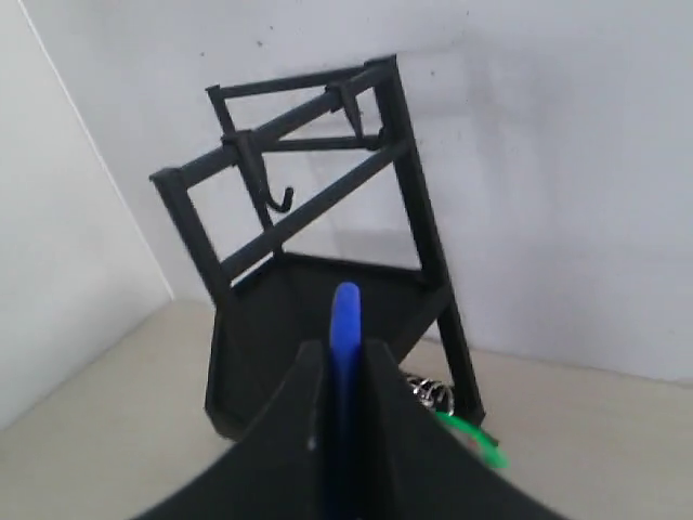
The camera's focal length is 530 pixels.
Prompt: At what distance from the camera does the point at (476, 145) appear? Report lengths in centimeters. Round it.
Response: 51 cm

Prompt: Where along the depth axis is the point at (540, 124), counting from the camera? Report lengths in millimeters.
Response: 469 mm

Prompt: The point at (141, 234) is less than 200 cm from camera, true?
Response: yep

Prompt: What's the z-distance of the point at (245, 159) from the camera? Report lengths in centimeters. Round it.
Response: 30 cm

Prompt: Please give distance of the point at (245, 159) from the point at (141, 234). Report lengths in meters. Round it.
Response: 0.74 m

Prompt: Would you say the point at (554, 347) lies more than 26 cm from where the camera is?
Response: yep

